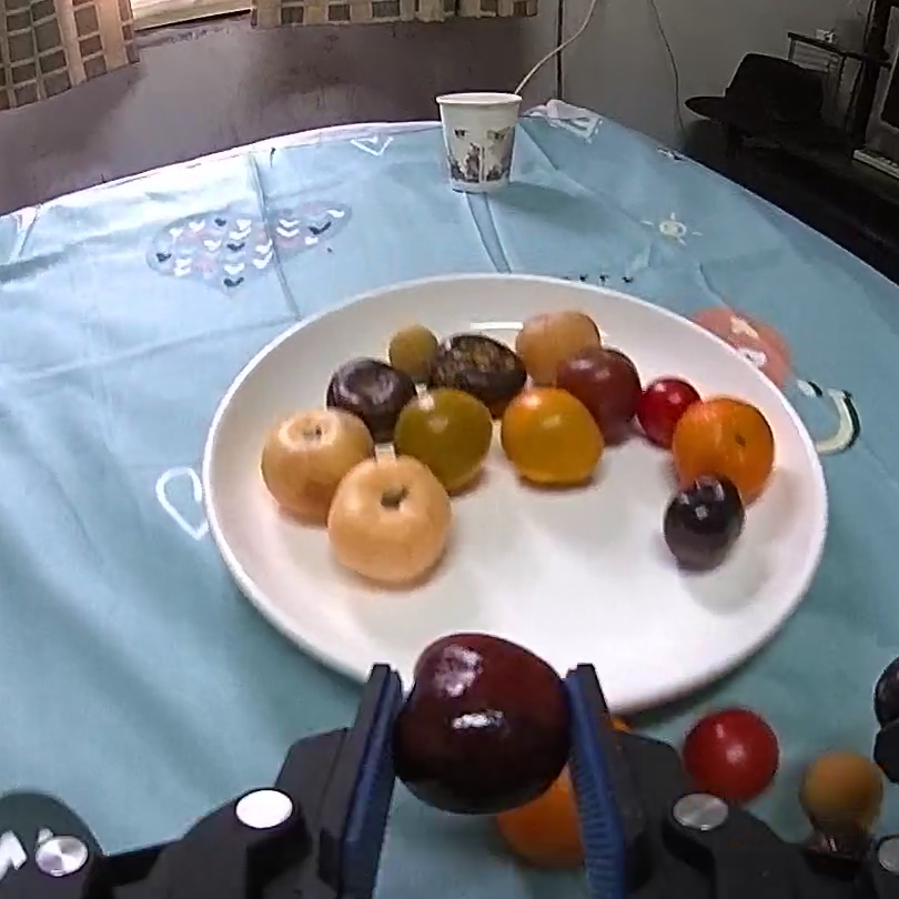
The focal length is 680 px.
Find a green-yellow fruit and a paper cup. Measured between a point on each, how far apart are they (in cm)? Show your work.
Green-yellow fruit: at (443, 433), depth: about 26.4 cm
Paper cup: at (476, 141), depth: about 50.9 cm
Offset in the image plane: about 27.5 cm
Depth offset = 50.9 - 26.4 = 24.5 cm
Total distance = sqrt(offset in the image plane^2 + depth offset^2) = sqrt(27.5^2 + 24.5^2) = 36.8 cm
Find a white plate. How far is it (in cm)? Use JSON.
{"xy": [547, 626], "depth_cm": 24.0}
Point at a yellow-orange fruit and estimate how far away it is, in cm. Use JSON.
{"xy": [551, 433], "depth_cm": 27.1}
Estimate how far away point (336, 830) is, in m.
0.077
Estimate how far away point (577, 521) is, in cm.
27.6
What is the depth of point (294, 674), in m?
0.227
